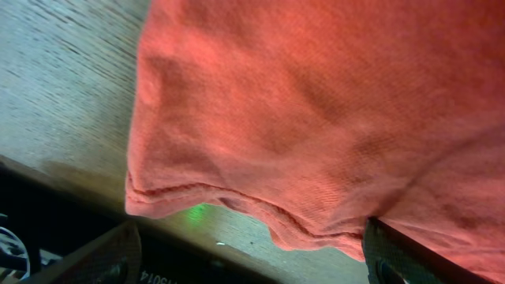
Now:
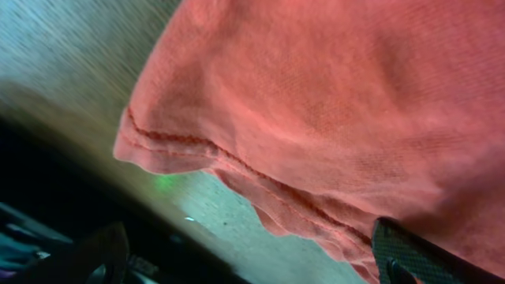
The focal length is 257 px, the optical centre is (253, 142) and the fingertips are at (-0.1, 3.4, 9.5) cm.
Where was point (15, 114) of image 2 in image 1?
[60, 184]
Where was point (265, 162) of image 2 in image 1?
[255, 187]
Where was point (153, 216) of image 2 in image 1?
[190, 246]
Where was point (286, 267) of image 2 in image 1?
[324, 273]
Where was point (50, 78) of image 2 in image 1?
[74, 152]
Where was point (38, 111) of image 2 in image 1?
[73, 178]
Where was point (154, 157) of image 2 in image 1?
[155, 207]
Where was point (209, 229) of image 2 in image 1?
[241, 250]
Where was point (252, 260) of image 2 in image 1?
[291, 272]
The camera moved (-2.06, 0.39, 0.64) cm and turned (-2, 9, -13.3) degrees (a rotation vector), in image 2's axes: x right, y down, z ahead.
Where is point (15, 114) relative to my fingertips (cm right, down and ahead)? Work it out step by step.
In image 1: (60, 184)
Lens distortion: small
With the camera's turn undone = (60, 184) rotated by (2, -9, 13.3) degrees = (-16, 123)
Parallax in x = -16 − 15 = -31 px
Pixels from centre = -16 − 253 = -269 px
Depth = (focal length × move right − pixels from centre × move ahead) ÷ parallax = (257 × (-2.06) − (-269) × 0.64) ÷ (-31) = (-529.42 − (-172.16)) ÷ (-31) = -357.26 ÷ (-31) = 11.5 cm
Right of the camera ≈ -10.8 cm
Down from the camera ≈ -1.3 cm
Offset = (right, down, depth) − fingertips = (-10.8, -1.3, 11.5) − (-0.1, 3.4, 9.5) = (-10.7, -4.7, 2.0) cm
Between the fingers? no
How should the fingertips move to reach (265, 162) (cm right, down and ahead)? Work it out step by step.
In image 1: (255, 187)
Lens distortion: small
With the camera's turn undone = (255, 187) rotated by (2, -9, 13.3) degrees = (205, 173)
Parallax in x = 205 − 265 = -60 px
Pixels from centre = 205 − 253 = -48 px
Depth = (focal length × move right − pixels from centre × move ahead) ÷ parallax = (257 × (-2.06) − (-48) × 0.64) ÷ (-60) = (-529.42 − (-30.72)) ÷ (-60) = -498.7 ÷ (-60) = 8.3 cm
Right of the camera = (x − centre x) × depth ÷ focal length = (265 − 253) × 8.3 ÷ 257 = 0.4 cm
Down from the camera = (y − centre y) × depth ÷ focal length = (162 − 142) × 8.3 ÷ 257 = 0.6 cm
Offset = (right, down, depth) − fingertips = (0.4, 0.6, 8.3) − (-0.1, 3.4, 9.5) = (0.5, -2.8, -1.2) cm
Between the fingers? no
